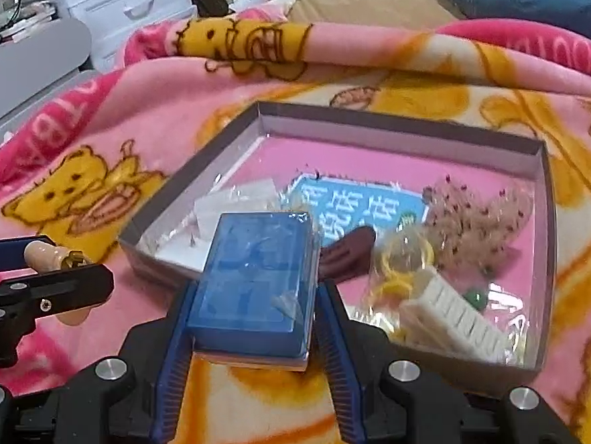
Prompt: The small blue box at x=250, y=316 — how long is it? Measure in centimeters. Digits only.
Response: 4.4

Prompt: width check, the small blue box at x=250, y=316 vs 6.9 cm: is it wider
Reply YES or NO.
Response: NO.

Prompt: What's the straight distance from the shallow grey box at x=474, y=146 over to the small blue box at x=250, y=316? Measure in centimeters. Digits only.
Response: 32.3

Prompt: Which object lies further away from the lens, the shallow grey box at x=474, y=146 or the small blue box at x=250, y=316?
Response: shallow grey box

